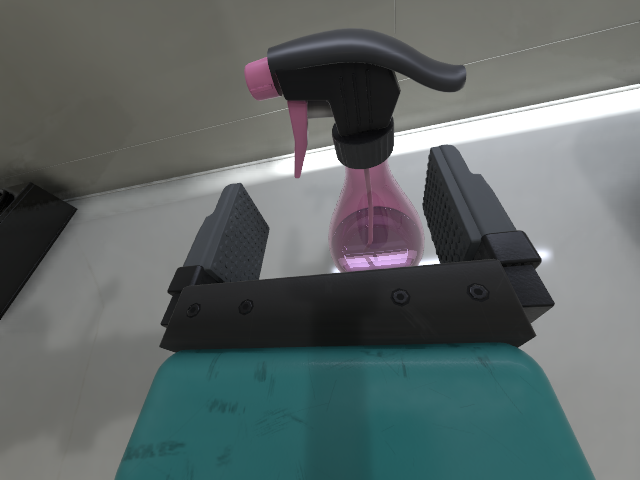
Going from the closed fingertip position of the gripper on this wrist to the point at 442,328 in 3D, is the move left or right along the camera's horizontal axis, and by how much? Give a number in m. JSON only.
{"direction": "right", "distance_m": 0.020}

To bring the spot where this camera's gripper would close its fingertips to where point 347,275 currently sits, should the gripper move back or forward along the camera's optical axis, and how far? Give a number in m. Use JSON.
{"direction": "back", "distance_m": 0.061}

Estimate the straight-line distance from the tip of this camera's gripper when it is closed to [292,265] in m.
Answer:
0.185

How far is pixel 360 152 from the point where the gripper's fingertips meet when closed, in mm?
30

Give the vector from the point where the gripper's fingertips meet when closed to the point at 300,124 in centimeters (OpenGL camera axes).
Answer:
(-1.9, 4.0, -0.4)

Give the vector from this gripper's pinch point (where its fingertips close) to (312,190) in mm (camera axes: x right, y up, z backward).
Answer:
(-19, 50, -231)

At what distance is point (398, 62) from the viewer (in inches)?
4.04

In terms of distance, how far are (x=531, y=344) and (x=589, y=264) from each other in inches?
3.88

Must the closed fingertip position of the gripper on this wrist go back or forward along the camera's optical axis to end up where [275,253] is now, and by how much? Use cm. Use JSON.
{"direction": "forward", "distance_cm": 18.7}

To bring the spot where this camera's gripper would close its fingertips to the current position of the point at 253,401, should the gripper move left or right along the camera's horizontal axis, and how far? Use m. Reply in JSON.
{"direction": "left", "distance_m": 0.023}

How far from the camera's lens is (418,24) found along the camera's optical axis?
0.263 m

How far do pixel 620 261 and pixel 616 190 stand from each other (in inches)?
3.43

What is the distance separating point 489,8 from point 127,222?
1.946ft

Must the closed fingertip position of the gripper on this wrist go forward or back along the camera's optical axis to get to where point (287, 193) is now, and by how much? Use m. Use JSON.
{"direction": "forward", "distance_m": 0.240}

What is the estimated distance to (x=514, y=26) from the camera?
26.3cm

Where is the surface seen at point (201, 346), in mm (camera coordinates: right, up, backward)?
(-33, -29, -66)

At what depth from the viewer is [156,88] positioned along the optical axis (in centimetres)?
32.5

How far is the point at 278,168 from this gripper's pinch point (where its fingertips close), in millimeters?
304

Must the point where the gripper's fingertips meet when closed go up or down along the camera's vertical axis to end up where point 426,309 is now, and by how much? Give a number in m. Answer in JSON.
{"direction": "down", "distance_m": 0.041}

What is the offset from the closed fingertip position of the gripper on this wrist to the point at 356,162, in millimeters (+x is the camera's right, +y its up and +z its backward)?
(13, 22, -13)
